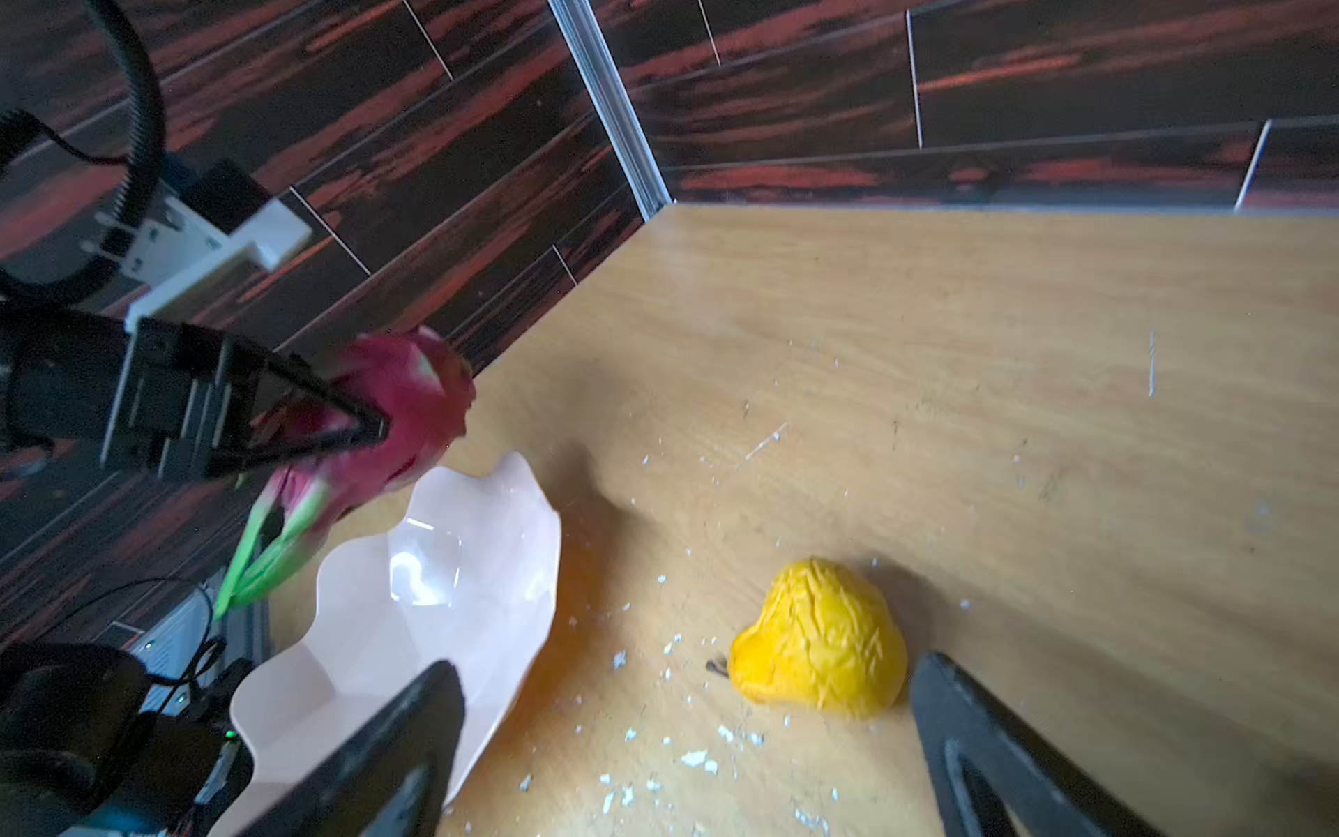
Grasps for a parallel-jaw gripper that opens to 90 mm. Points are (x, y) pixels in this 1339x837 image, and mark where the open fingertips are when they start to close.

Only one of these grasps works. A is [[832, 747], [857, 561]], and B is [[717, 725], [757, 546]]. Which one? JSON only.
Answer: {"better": "A", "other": "slips"}

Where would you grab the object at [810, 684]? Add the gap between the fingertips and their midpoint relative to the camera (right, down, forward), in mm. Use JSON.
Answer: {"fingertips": [[787, 723], [839, 560]], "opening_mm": 77, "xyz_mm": [69, 99, 226]}

